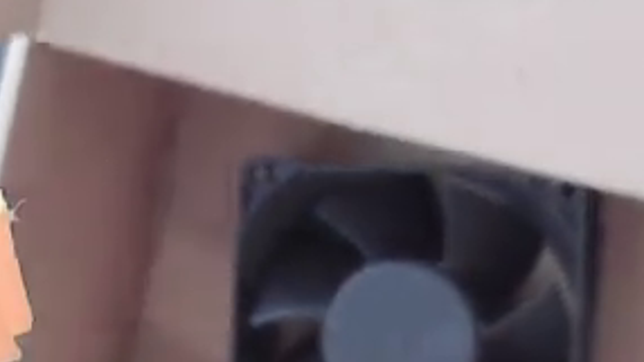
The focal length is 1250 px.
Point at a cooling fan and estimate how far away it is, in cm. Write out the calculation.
Position in the image: (413, 304)
Edge pixels: (237, 324), (585, 352)
Apparent span = √((585 − 237)² + (352 − 324)²) = 349 px
True span ≈ 9.5 cm
Depth = focal length × true span ÷ apparent span = 1250 × 9.5 ÷ 349 = 34.0 cm
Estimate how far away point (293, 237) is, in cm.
33.9
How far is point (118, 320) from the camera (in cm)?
35.6
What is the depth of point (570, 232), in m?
0.322
